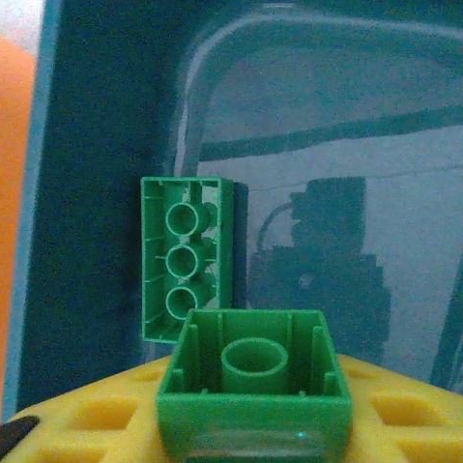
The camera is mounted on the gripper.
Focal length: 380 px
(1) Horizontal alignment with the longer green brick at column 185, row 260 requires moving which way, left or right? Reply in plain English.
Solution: Relative to the gripper, the longer green brick at column 185, row 260 is on the left.
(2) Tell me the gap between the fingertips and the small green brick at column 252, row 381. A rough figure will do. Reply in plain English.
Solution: The gap from the gripper tips to the small green brick at column 252, row 381 is around 23 millimetres.
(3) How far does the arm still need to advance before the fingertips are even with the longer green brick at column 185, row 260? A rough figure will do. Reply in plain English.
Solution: Counting only the direction the gripper points, the longer green brick at column 185, row 260 is ahead of the jaw tips by 61 millimetres.
